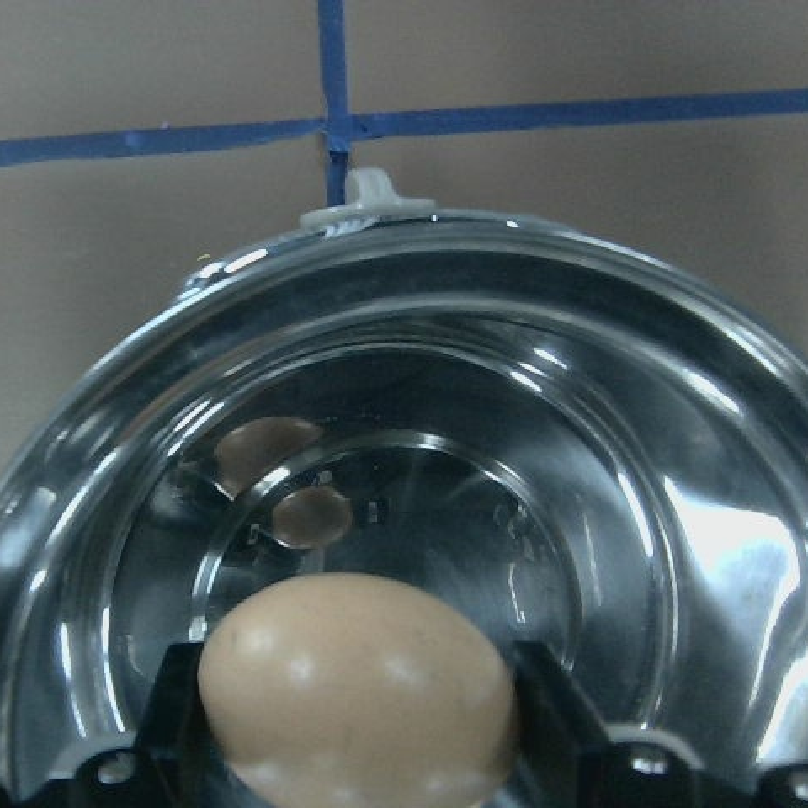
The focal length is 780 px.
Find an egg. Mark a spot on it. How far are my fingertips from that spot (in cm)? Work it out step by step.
Where the fingertips would meet: at (355, 686), depth ~ 16.0 cm
Egg: at (352, 691), depth ~ 12.9 cm
Forward = object depth - fingertip depth = 12.9 - 16.0 = -3.1 cm
Right of the fingertips ~ -0.3 cm
Down from the fingertips ~ -1.1 cm
Straight-line distance = sqrt(forward**2 + right**2 + down**2) = sqrt((-3.1)**2 + (-0.3)**2 + (-1.1)**2) = 3.3 cm
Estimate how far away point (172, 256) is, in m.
0.257
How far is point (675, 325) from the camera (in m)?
0.177
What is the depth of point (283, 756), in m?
0.129
